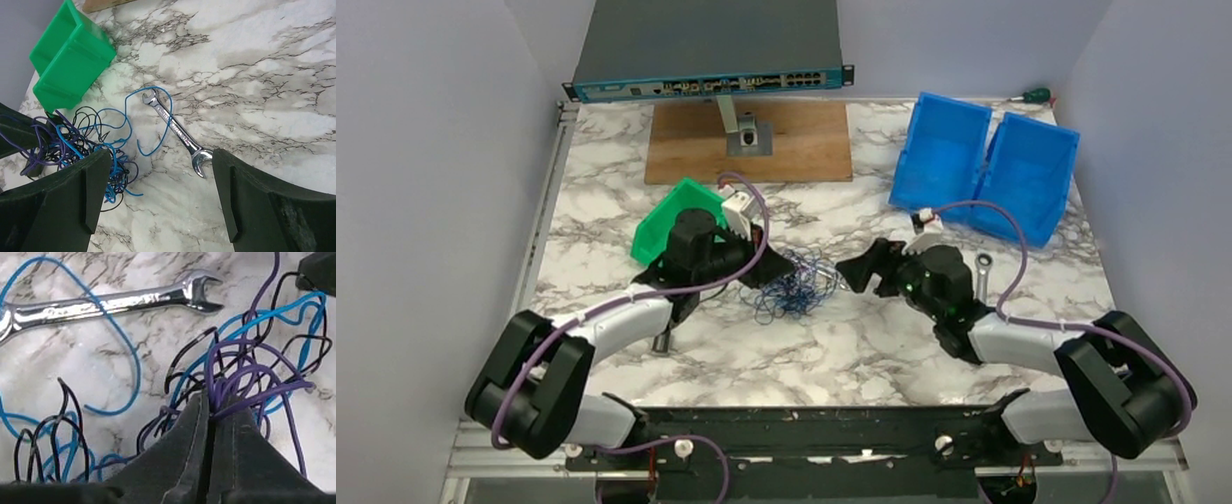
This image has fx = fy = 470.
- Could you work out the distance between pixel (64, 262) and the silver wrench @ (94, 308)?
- They're about 3.0cm apart.
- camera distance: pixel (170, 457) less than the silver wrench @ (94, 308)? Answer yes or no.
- yes
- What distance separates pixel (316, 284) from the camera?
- Estimated at 18.9cm.
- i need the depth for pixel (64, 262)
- Roughly 26.1cm from the viewpoint.
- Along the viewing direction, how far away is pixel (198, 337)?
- About 28.5cm from the camera.
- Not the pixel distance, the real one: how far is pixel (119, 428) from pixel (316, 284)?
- Estimated: 12.7cm.
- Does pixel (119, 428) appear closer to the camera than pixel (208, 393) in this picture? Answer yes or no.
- no
